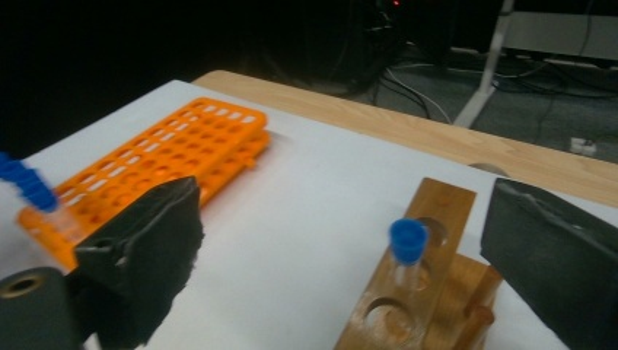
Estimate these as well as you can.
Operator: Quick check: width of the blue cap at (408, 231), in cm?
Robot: Approximately 1.5 centimetres.
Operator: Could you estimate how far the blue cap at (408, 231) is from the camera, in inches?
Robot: Approximately 5.6 inches.
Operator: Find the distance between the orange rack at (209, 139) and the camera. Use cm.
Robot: Approximately 35.2 centimetres.
